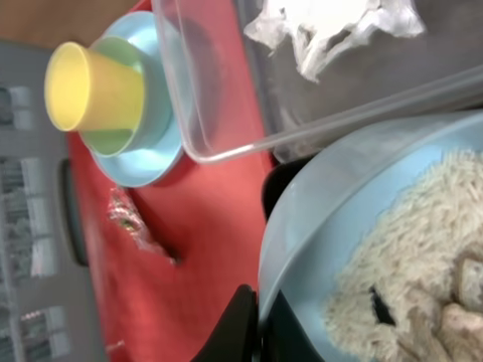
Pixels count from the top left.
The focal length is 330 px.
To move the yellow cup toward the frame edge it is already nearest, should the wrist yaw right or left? right
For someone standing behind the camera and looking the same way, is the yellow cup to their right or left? left
